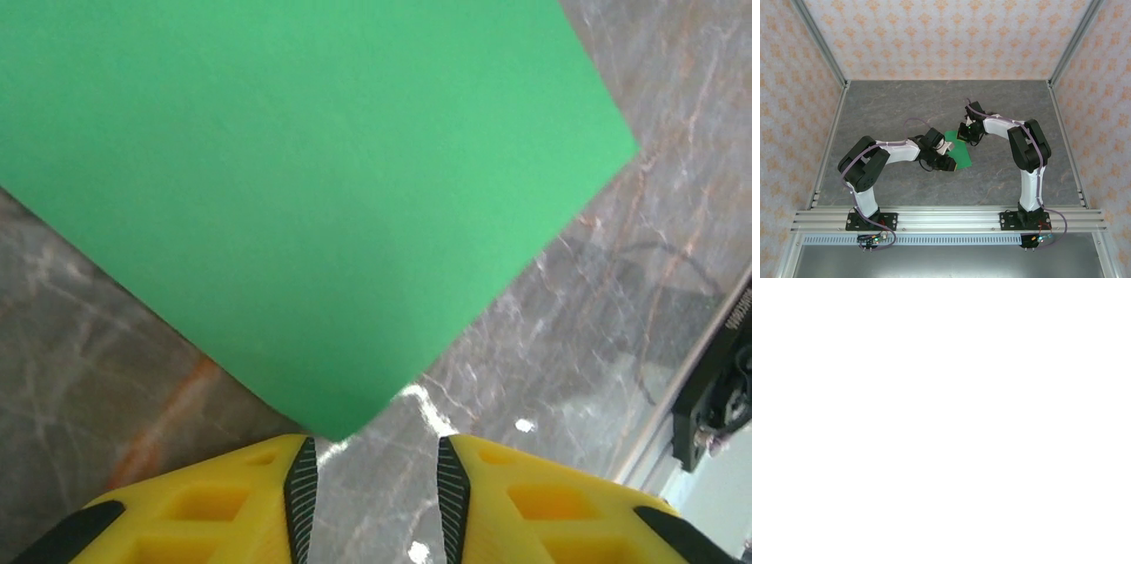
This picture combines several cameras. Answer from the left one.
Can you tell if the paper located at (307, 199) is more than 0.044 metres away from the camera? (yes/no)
yes
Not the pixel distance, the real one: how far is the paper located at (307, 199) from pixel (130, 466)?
0.053 metres
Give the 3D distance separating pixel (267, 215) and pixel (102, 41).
0.033 metres
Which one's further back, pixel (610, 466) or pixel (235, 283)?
pixel (610, 466)
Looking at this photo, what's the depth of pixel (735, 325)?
0.309 metres
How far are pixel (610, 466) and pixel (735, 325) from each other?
0.165 metres
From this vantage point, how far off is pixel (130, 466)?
0.074 metres
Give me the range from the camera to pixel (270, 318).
0.084 metres
